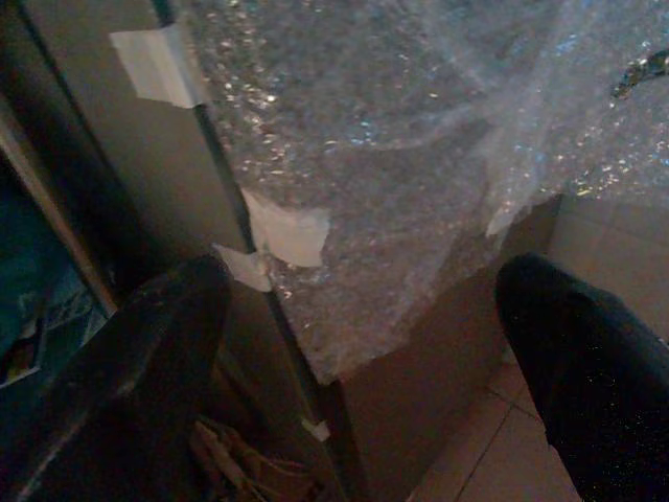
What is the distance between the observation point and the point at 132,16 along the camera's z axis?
190 millimetres

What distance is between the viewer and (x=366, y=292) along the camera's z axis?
25.1 centimetres

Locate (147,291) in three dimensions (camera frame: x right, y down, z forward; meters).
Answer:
(-0.035, 0.008, 0.077)

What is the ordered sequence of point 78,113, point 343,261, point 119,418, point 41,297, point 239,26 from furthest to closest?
point 41,297, point 78,113, point 343,261, point 239,26, point 119,418

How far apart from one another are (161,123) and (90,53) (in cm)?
6.3

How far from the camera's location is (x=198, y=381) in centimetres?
8.1

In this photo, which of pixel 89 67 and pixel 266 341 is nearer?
pixel 89 67

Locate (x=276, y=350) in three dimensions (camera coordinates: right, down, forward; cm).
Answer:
(-5.4, 8.8, 37.0)

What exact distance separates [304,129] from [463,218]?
119 mm

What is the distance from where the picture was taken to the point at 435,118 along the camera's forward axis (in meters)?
0.21

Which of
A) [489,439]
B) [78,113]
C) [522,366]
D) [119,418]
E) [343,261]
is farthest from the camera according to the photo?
[489,439]

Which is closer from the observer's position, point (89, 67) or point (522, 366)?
point (522, 366)

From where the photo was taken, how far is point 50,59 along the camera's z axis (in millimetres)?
300

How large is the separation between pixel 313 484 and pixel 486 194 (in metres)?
0.64

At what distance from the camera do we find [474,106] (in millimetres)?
213

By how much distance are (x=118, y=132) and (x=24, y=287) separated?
0.944 feet

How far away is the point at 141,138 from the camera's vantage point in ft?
0.89

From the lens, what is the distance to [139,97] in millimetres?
233

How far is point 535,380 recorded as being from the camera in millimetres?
83

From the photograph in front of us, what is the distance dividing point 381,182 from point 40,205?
302 mm

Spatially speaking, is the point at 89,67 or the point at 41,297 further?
the point at 41,297

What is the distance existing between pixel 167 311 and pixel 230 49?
0.12m

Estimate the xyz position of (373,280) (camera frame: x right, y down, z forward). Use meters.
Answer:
(0.021, 0.018, 0.249)
